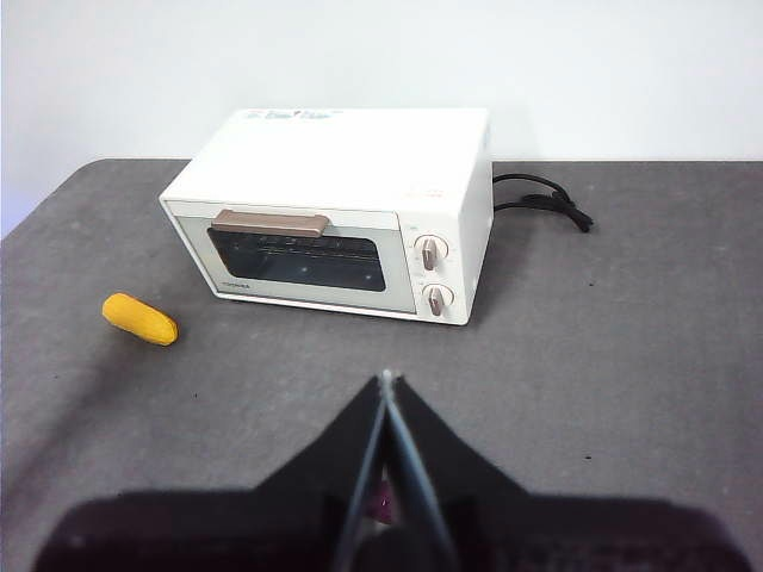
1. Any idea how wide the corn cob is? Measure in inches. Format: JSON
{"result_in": 1.7}
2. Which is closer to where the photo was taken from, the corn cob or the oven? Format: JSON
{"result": "oven"}
